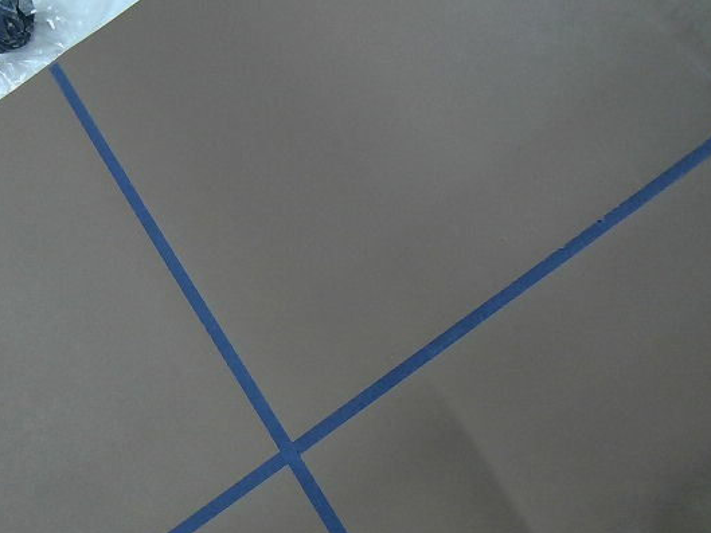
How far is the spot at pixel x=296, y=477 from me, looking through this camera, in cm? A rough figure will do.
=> 42 centimeters from the camera.
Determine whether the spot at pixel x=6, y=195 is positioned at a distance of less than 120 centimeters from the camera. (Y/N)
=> Y
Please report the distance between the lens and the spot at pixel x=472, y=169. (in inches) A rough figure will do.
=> 18 inches from the camera.
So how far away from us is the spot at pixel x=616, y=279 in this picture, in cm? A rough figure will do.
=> Maybe 41 centimeters.
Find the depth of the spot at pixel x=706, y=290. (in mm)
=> 403 millimeters.
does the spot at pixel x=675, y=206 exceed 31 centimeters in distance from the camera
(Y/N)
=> Y
